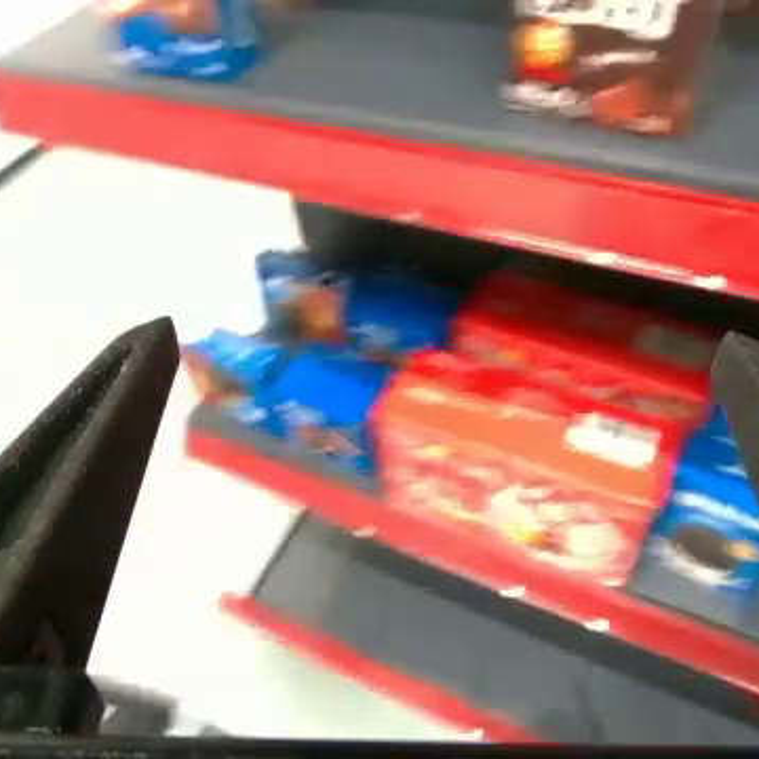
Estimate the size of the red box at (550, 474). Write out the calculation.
Actual size ~ 23.7 cm
Opposite edges: (376, 416), (658, 510)
Size in pixels = sqrt((658 - 376)**2 + (510 - 416)**2) = 297 px
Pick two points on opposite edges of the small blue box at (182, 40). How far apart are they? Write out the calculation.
Actual size ~ 8.8 cm
Opposite edges: (117, 40), (258, 40)
Size in pixels = 258 - 117 = 141 px
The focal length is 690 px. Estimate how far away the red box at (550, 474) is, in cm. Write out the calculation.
Distance from the camera = focal length * actual size / size in pixels = 690 * 23.7 / 297 = 55.1 cm
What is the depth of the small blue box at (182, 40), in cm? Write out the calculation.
Distance from the camera = focal length * actual size / size in pixels = 690 * 8.8 / 141 = 43.1 cm
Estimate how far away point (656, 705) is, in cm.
94.8
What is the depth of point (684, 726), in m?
0.928
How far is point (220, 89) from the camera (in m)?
0.413
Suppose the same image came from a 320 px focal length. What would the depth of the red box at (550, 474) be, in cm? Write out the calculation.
Distance from the camera = focal length * actual size / size in pixels = 320 * 23.7 / 297 = 25.5 cm
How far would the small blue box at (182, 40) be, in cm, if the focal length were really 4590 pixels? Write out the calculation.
Distance from the camera = focal length * actual size / size in pixels = 4590 * 8.8 / 141 = 286.5 cm
